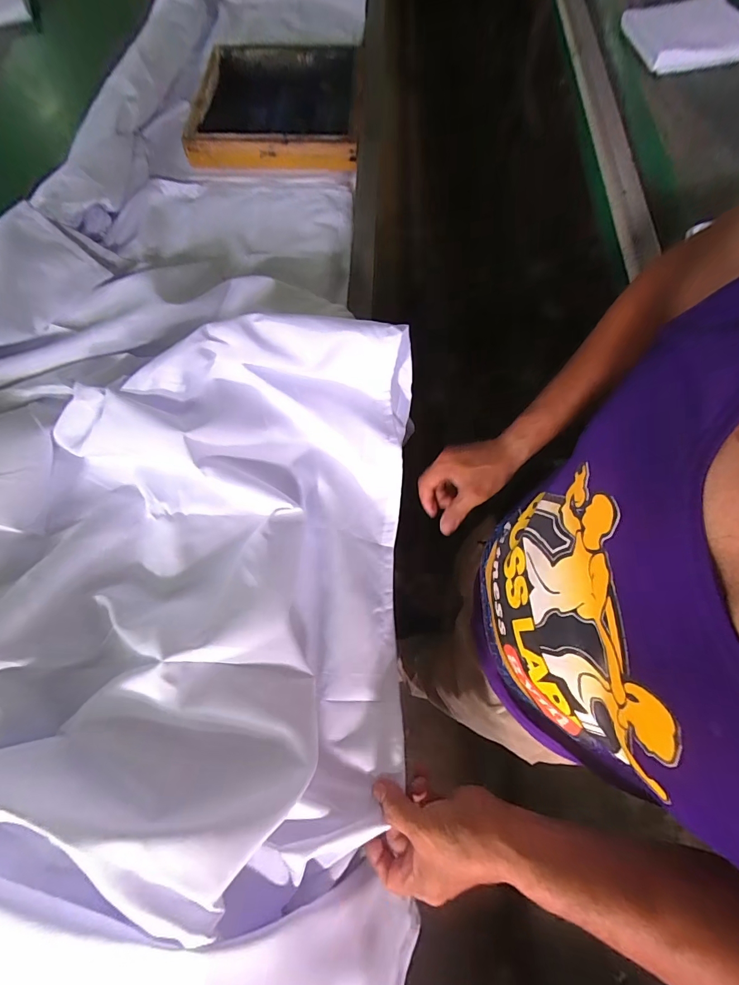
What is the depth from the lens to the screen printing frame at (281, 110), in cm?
77.9
